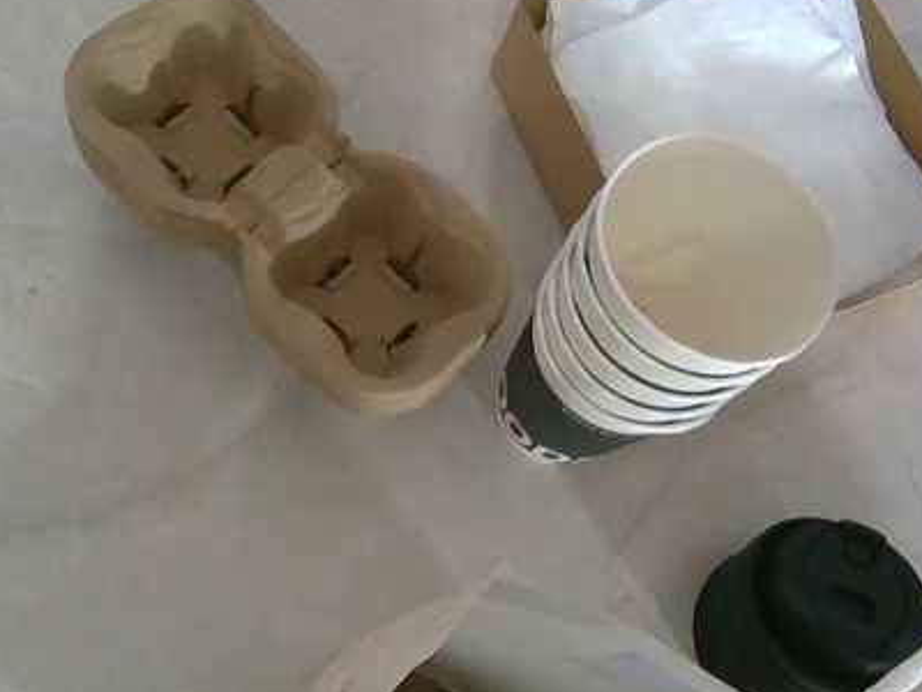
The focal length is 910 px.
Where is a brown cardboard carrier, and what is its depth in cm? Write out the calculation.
Position in the image: (206, 118)
Endpoints: (106, 25), (462, 363)
Span in pixels = √((462 − 106)² + (363 − 25)²) = 491 px
True span ≈ 21.8 cm
Distance from the camera = focal length × true span / span in pixels = 910 × 21.8 / 491 = 40.4 cm
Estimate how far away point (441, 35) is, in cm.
52.4
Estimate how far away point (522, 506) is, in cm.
45.1
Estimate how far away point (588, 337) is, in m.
0.32
